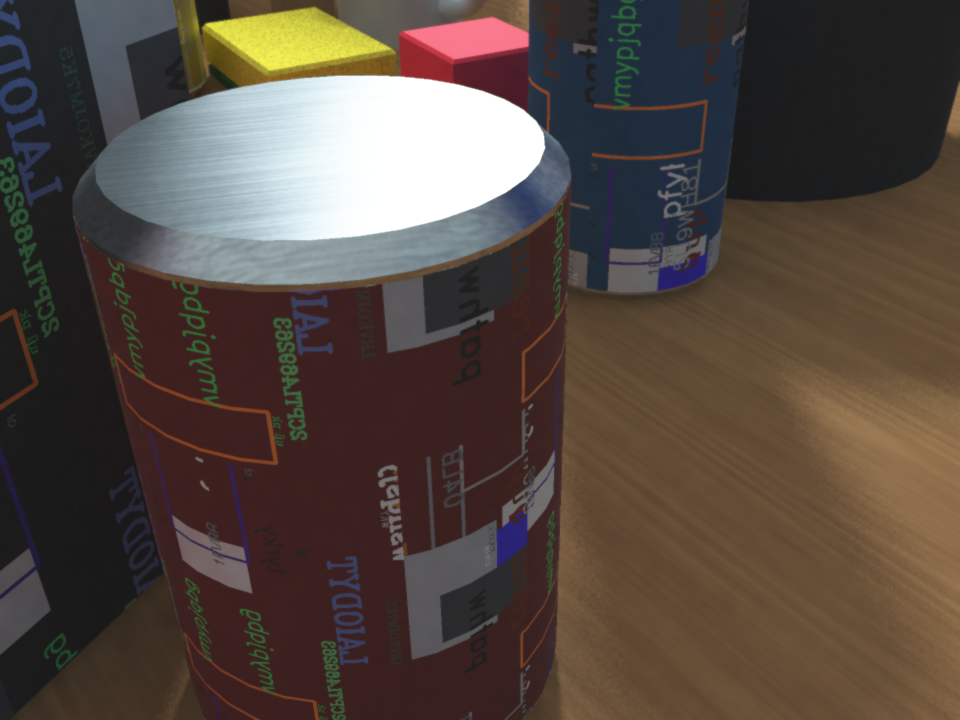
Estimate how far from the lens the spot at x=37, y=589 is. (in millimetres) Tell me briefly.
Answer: About 196mm.
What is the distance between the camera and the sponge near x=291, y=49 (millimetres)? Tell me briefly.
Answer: Around 491mm.
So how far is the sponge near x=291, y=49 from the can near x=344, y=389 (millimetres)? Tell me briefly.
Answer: About 396mm.
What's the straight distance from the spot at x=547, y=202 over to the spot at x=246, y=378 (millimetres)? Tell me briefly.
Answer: About 47mm.
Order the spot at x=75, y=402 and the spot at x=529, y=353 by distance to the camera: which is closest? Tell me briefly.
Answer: It's the spot at x=529, y=353.
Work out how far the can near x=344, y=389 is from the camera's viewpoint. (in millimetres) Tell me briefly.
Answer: I'd say 133mm.
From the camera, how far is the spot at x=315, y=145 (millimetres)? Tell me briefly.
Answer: It's about 152mm away.
